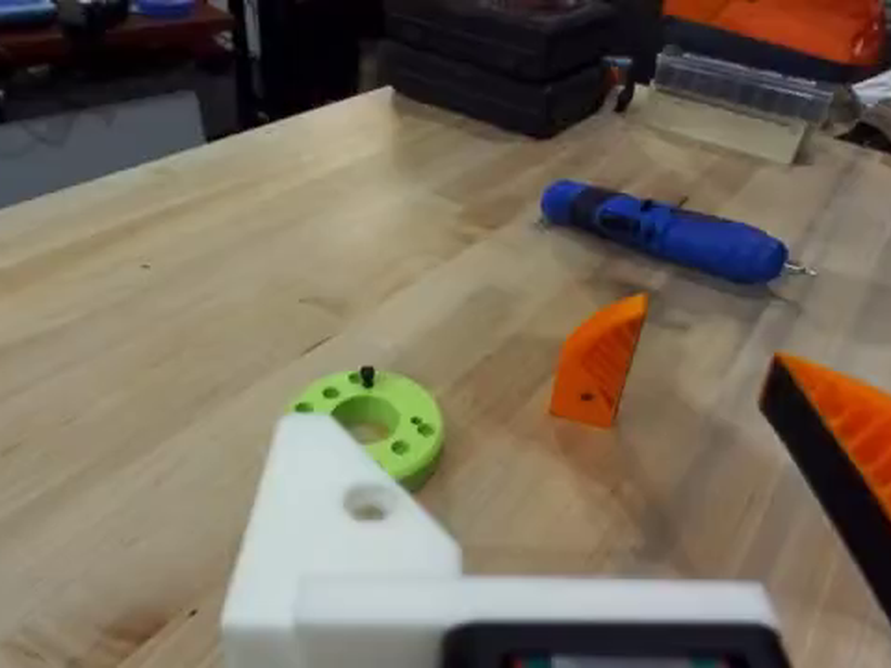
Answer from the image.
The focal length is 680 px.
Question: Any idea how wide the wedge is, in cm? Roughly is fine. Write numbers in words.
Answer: four centimetres

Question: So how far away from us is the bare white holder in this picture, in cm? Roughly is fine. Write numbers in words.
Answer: ten centimetres

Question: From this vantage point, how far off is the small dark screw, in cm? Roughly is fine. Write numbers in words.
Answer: thirty-nine centimetres

